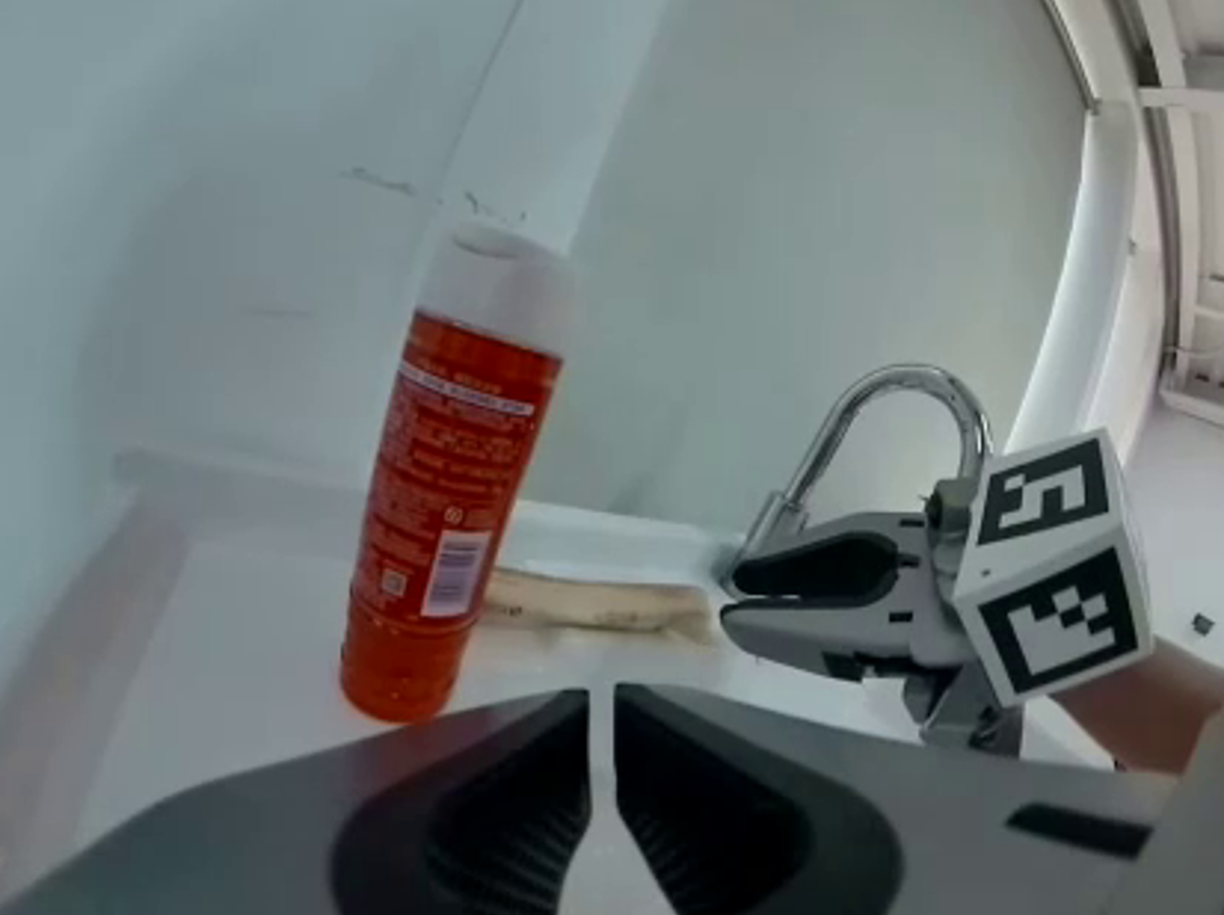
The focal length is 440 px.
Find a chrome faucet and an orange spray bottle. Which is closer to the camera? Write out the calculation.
Chrome faucet: at (822, 436), depth ~ 38.2 cm
Orange spray bottle: at (448, 493), depth ~ 15.4 cm
Compare the depths: 15.4 < 38.2
Answer: orange spray bottle
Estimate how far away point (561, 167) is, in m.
0.27
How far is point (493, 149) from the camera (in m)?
0.25
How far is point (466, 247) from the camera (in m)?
0.13
